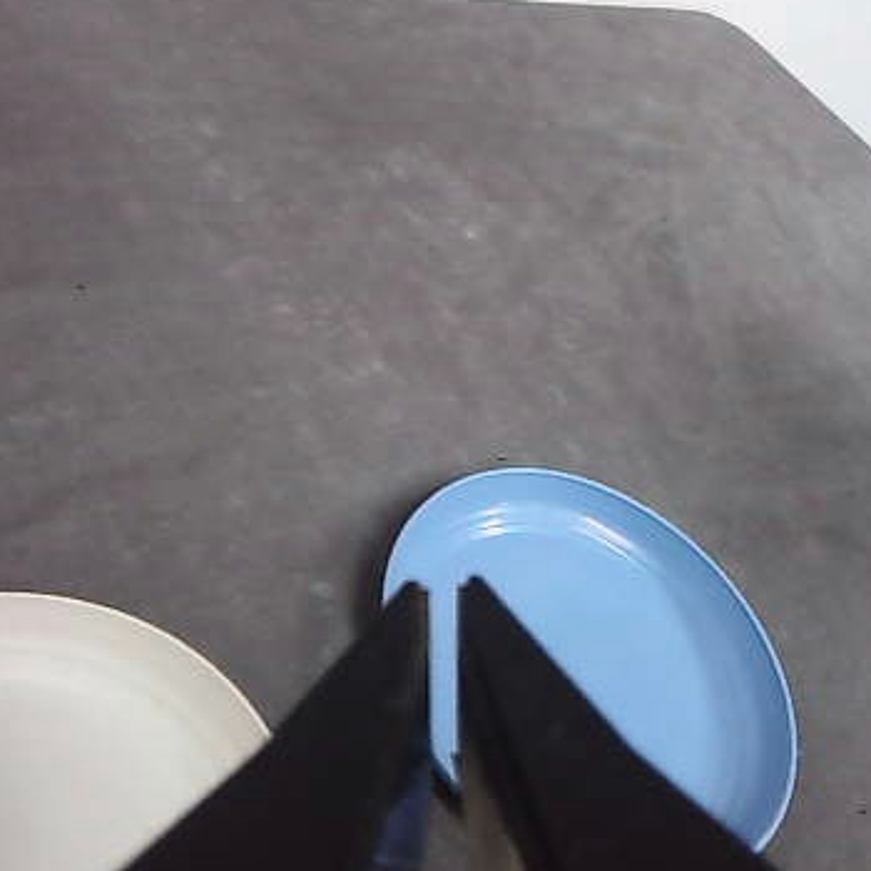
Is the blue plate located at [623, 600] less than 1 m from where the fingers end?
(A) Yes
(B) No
(A)
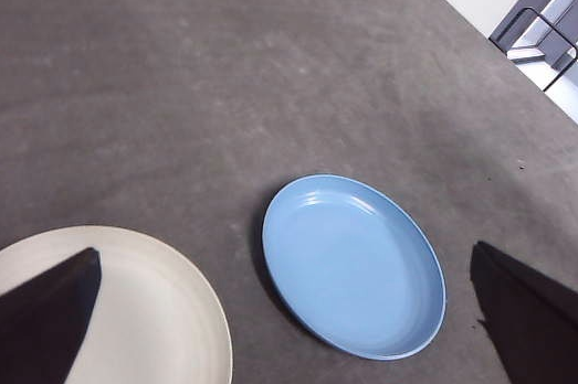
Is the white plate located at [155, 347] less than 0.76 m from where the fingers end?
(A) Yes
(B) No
(A)
